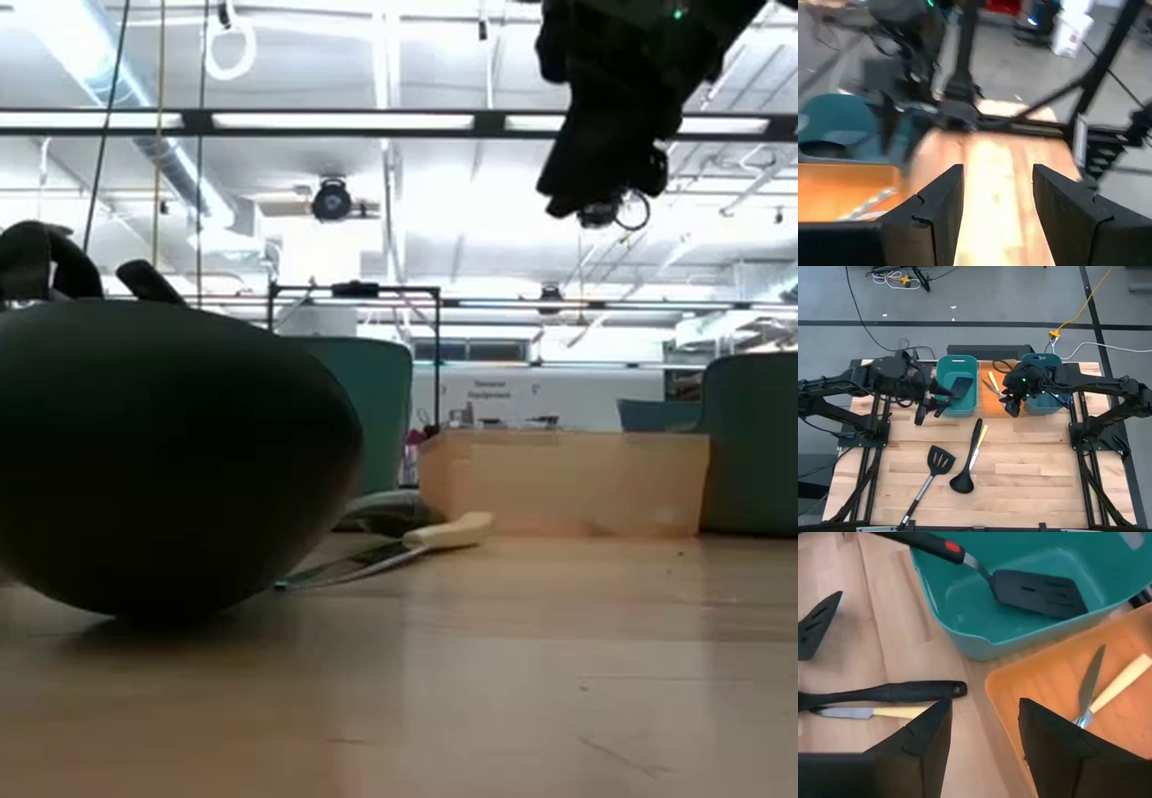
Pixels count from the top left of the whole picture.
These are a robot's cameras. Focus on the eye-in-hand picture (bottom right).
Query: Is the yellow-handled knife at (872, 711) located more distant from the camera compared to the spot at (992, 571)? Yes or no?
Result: No
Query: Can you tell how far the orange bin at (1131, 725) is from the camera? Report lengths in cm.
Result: 31.3
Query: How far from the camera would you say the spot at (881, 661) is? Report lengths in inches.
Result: 14.4
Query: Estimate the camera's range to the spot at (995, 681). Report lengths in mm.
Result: 304
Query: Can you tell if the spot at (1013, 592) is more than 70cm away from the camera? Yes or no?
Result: No
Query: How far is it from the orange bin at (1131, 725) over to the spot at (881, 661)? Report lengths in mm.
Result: 363
